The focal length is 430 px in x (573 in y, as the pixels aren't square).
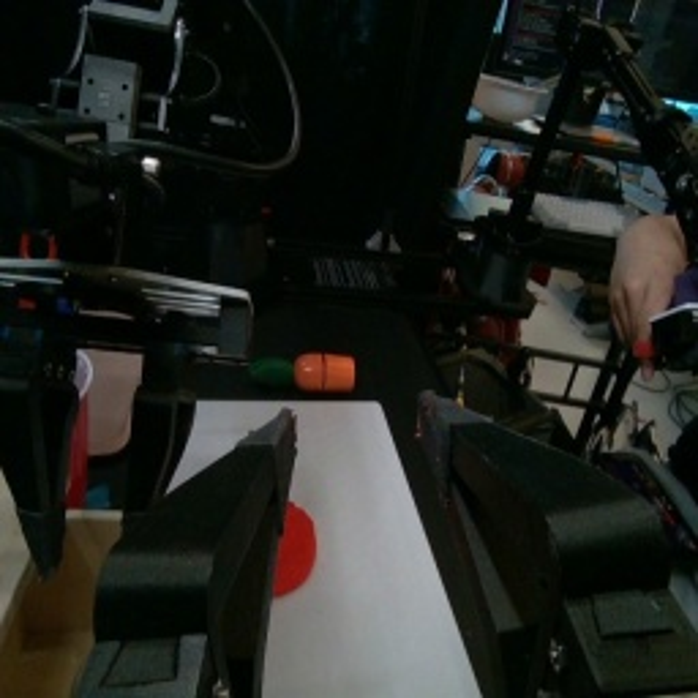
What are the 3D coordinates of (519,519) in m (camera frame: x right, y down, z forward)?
(0.034, 0.025, 0.084)

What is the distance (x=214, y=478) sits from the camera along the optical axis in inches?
3.83

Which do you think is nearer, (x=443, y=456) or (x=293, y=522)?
(x=443, y=456)

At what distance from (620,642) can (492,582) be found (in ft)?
0.140

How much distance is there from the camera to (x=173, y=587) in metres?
0.070

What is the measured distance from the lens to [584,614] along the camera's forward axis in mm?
70

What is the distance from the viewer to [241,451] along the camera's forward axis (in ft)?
0.363

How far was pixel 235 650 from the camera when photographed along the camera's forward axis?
9.8 cm

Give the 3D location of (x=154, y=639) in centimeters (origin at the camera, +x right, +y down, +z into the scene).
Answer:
(-3.2, 3.6, 6.9)

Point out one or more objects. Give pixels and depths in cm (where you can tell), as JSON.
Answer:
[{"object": "dough", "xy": [293, 541]}, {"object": "orange toy carrot", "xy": [306, 369], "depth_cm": 45.8}]

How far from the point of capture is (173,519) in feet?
0.269

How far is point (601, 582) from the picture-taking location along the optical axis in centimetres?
7.1

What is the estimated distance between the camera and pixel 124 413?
1.331 feet

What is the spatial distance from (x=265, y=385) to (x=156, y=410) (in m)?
0.253

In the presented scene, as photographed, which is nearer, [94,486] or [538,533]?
[538,533]

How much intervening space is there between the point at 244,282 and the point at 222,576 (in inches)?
20.64

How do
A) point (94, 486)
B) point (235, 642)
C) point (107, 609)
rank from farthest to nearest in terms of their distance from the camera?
point (94, 486) > point (235, 642) > point (107, 609)

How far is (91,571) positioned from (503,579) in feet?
0.856
